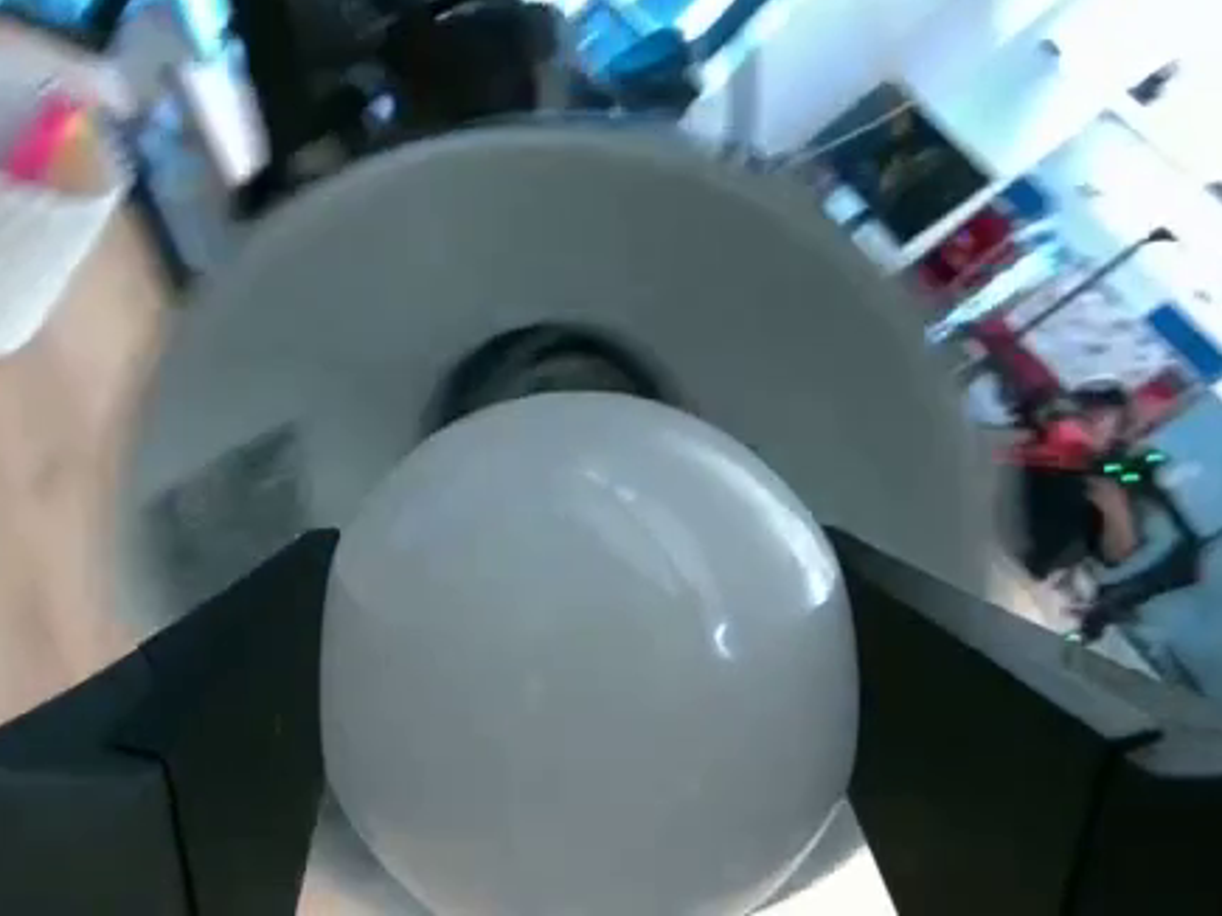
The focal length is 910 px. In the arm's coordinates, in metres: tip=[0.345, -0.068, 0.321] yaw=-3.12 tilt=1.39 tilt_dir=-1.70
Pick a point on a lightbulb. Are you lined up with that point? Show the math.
Lightbulb: at (580, 642)
Spot straight below the gripper: below the image
Error right in the image: about -0.013 m
Error up in the image: about -0.025 m (as if seen from straight overhead; perspective puts the point's pixel above the landing spot)
Image right, in the arm's axes = (cos(yaw), sin(yaw)) = (cos(-3.12), sin(-3.12)) = (-1.000, -0.022)
Image up, in the arm's axes = (-sin(yaw), cos(yaw)) = (0.022, -1.000)
Move = error right * image right + error up * image up = -0.013 * (-1.000, -0.022) + (-0.025) * (0.022, -1.000) = (0.012, 0.025) m
Target = tip + move = (0.345, -0.068) + (0.012, 0.025) = (0.357, -0.043) m
Length of the move = sqrt(0.012^2 + 0.025^2) = 0.028 m
Lined up (within 0.02 m)? 0.028 >= 0.02, so no
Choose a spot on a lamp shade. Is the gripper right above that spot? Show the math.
Lamp shade: at (557, 299)
Spot straight below the gripper: below the image
Error right in the image: about -0.002 m
Error up in the image: about 0.065 m
Image right, in the arm's axes = (cos(yaw), sin(yaw)) = (cos(-3.12), sin(-3.12)) = (-1.000, -0.022)
Image up, in the arm's axes = (-sin(yaw), cos(yaw)) = (0.022, -1.000)
Move = error right * image right + error up * image up = -0.002 * (-1.000, -0.022) + 0.065 * (0.022, -1.000) = (0.003, -0.065) m
Target = tip + move = (0.345, -0.068) + (0.003, -0.065) = (0.348, -0.133) m
Length of the move = sqrt(0.003^2 + (-0.065)^2) = 0.065 m
Lined up (within 0.02 m)? 0.065 >= 0.02, so no
